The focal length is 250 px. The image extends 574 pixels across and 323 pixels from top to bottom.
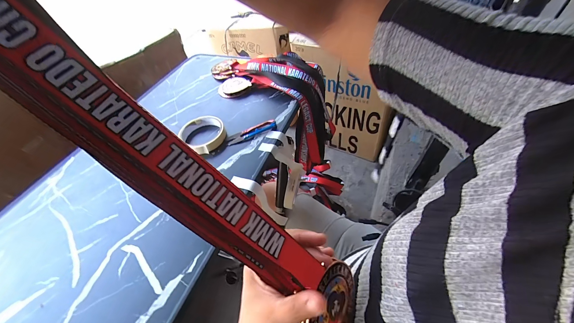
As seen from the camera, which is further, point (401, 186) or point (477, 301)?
point (401, 186)

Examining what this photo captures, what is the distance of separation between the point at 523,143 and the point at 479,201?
4.6cm

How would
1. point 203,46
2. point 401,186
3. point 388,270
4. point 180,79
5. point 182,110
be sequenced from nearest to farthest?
1. point 388,270
2. point 182,110
3. point 180,79
4. point 401,186
5. point 203,46

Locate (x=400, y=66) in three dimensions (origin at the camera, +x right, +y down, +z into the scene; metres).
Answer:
(0.095, -0.080, 0.207)

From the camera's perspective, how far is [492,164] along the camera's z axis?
178 mm

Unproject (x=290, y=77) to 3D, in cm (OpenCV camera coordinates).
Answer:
(0.7, -19.1, 56.3)

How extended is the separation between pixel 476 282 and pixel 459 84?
0.14m

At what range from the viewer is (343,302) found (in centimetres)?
23.4

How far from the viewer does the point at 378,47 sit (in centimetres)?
21.3

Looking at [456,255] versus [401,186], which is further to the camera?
[401,186]

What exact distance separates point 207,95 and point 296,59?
23.5 centimetres

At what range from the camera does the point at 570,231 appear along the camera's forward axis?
135 millimetres

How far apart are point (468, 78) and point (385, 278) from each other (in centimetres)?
16.9

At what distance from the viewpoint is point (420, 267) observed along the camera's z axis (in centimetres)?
18.2

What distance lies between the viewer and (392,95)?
0.23 m

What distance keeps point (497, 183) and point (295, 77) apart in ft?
1.51

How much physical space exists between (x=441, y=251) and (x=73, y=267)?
452 millimetres

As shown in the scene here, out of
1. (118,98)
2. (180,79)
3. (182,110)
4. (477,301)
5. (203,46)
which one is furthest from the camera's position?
(203,46)

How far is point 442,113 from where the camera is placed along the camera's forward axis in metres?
0.21

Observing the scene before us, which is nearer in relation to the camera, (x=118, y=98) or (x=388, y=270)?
(x=118, y=98)

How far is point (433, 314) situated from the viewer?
0.585 ft

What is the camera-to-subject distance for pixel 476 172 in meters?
0.19

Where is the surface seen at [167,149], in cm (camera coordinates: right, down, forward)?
(-7.4, -0.8, 15.3)
